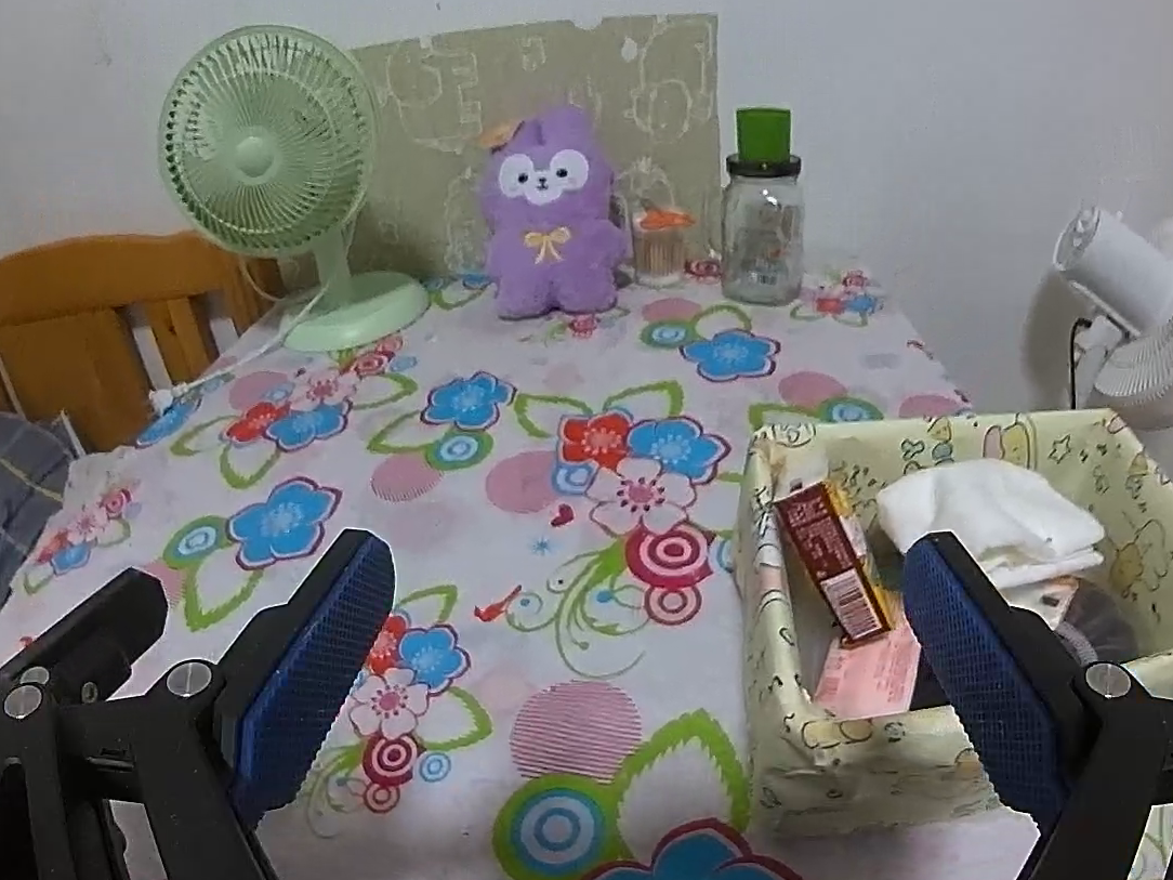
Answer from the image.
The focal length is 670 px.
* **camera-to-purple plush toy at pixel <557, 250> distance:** 63 centimeters
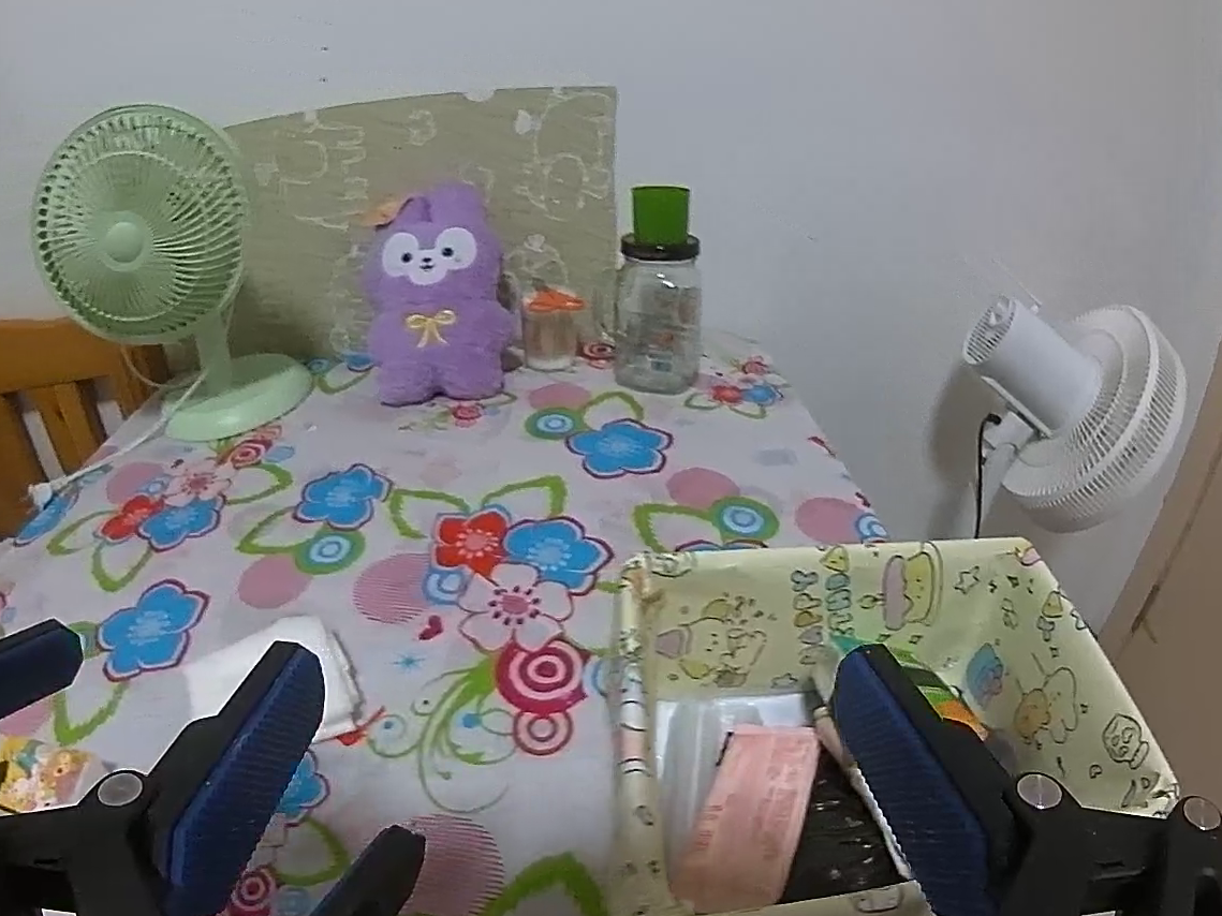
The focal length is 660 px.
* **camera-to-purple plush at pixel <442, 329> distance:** 58 centimeters
